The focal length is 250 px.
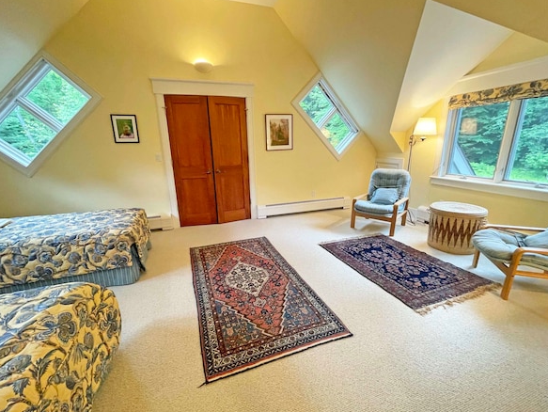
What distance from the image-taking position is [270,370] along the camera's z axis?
1.50 metres

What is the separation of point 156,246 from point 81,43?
2.76m

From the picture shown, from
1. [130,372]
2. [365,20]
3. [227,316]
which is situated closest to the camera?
[130,372]

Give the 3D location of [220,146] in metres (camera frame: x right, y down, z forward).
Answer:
(-0.85, -0.95, 3.99)

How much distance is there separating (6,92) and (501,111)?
6.23 meters

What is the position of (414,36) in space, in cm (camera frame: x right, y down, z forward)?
(150, -180, 268)

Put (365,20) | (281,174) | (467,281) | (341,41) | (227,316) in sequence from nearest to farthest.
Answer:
(227,316) < (467,281) < (365,20) < (341,41) < (281,174)

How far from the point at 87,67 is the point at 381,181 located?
454 centimetres

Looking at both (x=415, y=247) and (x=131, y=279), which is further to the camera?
(x=415, y=247)

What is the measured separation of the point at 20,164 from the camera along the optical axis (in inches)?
129

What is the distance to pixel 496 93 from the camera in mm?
3118

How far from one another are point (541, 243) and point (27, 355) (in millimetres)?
3705

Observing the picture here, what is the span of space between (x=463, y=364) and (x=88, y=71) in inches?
192

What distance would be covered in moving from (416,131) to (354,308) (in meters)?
3.17

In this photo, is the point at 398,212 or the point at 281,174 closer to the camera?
the point at 398,212

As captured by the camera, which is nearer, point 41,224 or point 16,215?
point 41,224

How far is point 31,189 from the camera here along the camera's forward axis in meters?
3.36

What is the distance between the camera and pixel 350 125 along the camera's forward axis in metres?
4.86

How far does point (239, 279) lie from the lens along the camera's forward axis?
2510 mm

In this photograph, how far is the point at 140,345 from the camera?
5.58 feet

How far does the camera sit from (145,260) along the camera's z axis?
2.88m

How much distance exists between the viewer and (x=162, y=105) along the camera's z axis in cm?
361

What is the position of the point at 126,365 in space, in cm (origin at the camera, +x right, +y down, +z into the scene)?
(-94, 102, 155)
